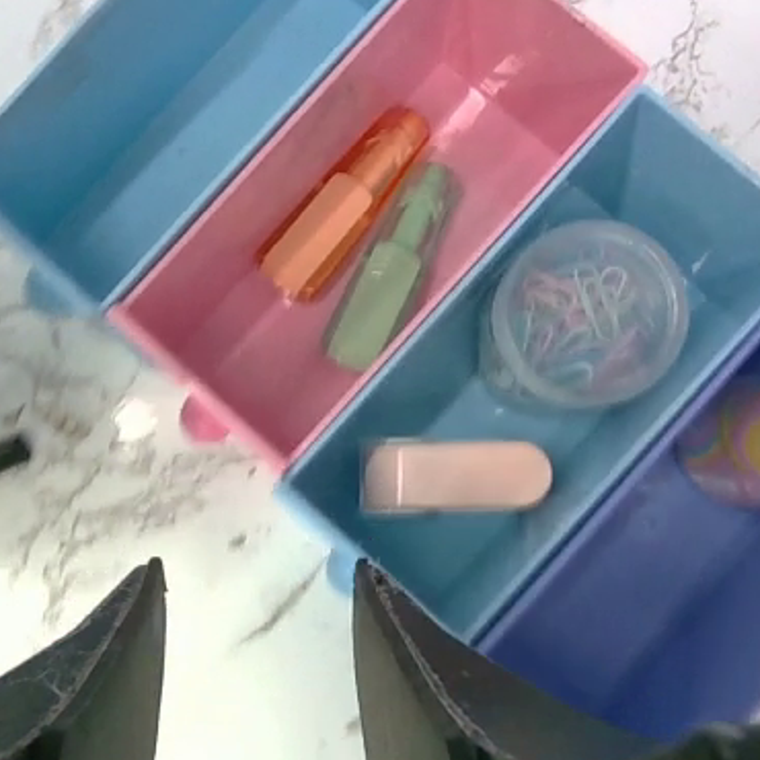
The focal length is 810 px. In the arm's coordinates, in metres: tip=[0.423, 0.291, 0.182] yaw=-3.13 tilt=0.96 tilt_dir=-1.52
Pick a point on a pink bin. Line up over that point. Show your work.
Pink bin: pixel (512, 79)
Spot straight below the gripper: (289, 569)
Offset right in the image ≈ 0.085 m
Offset up in the image ≈ 0.178 m
Image right, in the arm's axes = (cos(yaw), sin(yaw)) = (cos(-3.13), sin(-3.13)) = (-1.000, -0.012)
Image up, in the arm's axes = (-sin(yaw), cos(yaw)) = (0.012, -1.000)
Move = offset right × image right + offset up × image up = 0.085 × (-1.000, -0.012) + 0.178 × (0.012, -1.000) = (-0.083, -0.179) m
New position = tip + move = (0.423, 0.291) + (-0.083, -0.179) = (0.340, 0.112) m
Length of the move = √((-0.083)² + (-0.179)²) = 0.197 m
Lined up before moving (within 0.02 m)? 0.197 ≥ 0.02, so no
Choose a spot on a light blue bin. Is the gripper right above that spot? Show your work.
Light blue bin: pixel (650, 171)
Spot straight below the gripper: (289, 569)
Offset right in the image ≈ 0.125 m
Offset up in the image ≈ 0.133 m
Image right, in the arm's axes = (cos(yaw), sin(yaw)) = (cos(-3.13), sin(-3.13)) = (-1.000, -0.012)
Image up, in the arm's axes = (-sin(yaw), cos(yaw)) = (0.012, -1.000)
Move = offset right × image right + offset up × image up = 0.125 × (-1.000, -0.012) + 0.133 × (0.012, -1.000) = (-0.123, -0.135) m
New position = tip + move = (0.423, 0.291) + (-0.123, -0.135) = (0.300, 0.156) m
Length of the move = √((-0.123)² + (-0.135)²) = 0.183 m
Lined up (within 0.02 m)? 0.183 ≥ 0.02, so no
